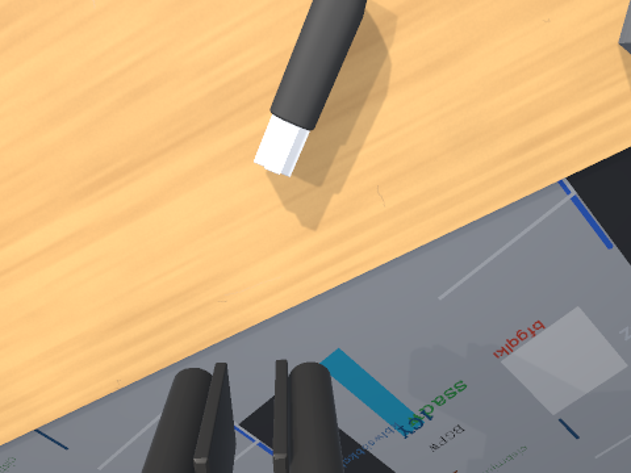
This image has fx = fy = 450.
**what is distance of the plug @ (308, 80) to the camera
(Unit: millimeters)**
121 mm.

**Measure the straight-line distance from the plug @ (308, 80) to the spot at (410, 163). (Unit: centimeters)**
4.4 cm.

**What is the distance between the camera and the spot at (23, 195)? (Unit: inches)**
5.5 in.

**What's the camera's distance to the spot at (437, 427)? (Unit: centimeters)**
19.1 cm.

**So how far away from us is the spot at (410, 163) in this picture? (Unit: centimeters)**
14.4 cm.

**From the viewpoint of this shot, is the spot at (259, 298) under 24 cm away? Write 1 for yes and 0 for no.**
1

